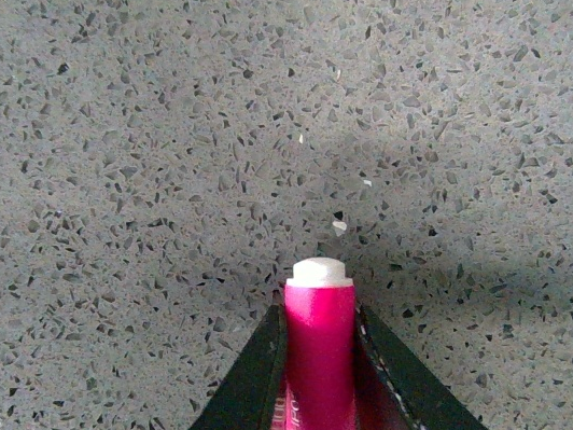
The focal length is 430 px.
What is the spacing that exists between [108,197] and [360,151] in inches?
2.46

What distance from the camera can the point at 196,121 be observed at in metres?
0.105

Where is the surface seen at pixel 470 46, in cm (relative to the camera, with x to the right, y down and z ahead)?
(4.4, -4.1, 10.6)

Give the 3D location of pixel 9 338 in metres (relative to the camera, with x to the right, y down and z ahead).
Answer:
(-0.069, 0.031, 0.103)

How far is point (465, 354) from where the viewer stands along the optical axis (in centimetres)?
10.2

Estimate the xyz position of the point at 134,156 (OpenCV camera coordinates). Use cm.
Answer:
(-3.8, -1.4, 10.5)

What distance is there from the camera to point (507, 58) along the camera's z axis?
10.6cm

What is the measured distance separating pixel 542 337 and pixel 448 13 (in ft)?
0.266

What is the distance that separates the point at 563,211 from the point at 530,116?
0.024 metres

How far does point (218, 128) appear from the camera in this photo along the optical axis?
0.105 metres

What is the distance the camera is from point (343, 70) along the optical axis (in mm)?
105

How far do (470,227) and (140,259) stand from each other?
8.0cm

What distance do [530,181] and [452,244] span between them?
0.078 feet

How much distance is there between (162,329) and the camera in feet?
0.336

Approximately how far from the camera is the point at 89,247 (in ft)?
0.340

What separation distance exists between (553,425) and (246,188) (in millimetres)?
92

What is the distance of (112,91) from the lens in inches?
4.16

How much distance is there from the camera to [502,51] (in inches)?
4.17
